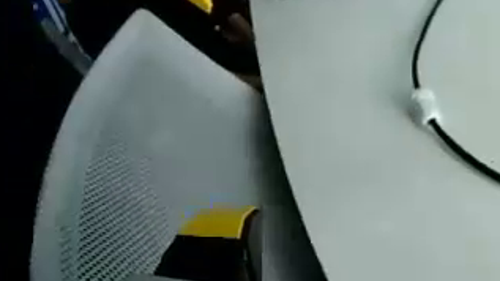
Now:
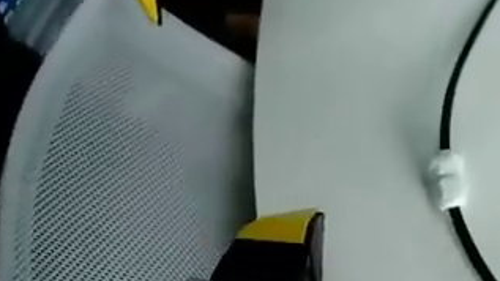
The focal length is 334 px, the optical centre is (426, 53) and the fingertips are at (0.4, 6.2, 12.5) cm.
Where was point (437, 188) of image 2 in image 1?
[419, 112]
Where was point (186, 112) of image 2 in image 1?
[214, 119]
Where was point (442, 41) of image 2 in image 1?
[401, 42]
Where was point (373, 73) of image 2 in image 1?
[356, 69]
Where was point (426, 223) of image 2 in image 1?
[413, 138]
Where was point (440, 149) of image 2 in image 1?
[415, 89]
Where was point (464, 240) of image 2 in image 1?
[442, 136]
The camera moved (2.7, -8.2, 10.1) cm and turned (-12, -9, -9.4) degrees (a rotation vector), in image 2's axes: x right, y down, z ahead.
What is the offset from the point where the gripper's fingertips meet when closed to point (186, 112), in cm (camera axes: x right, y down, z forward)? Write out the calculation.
Same point in image 1: (214, 119)
Lens distortion: too large to triangulate
Estimated depth ≈ 22.9 cm
Right of the camera ≈ -20.5 cm
Down from the camera ≈ 5.0 cm
From the fingertips = (right, down, depth) − fingertips = (-20.5, 5.0, 22.9) − (0.4, 6.2, 12.5) = (-20.9, -1.2, 10.4) cm
Would the fingertips close on that exact spot? no
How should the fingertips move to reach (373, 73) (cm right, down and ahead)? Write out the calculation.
Same point in image 1: (356, 69)
Lens distortion: small
Corrected for the turn = (356, 69) rotated by (12, 9, 9.4) degrees = (413, -8)
Disparity in y = -8 − 73 = -81 px
Pixels from centre = -8 − 53 = -61 px
Depth = (focal length × move down − pixels from centre × move ahead) ÷ disparity = (334 × (-8.2) − (-61) × 10.1) ÷ (-81) = (-2738.8 − (-616.1)) ÷ (-81) = -2122.7 ÷ (-81) = 26.2 cm
Right of the camera = (x − centre x) × depth ÷ focal length = (373 − 426) × 26.2 ÷ 334 = -4.2 cm
Down from the camera = (y − centre y) × depth ÷ focal length = (73 − 53) × 26.2 ÷ 334 = 1.6 cm
From the fingertips = (right, down, depth) − fingertips = (-4.2, 1.6, 26.2) − (0.4, 6.2, 12.5) = (-4.6, -4.6, 13.7) cm
Would the fingertips close on that exact spot? no
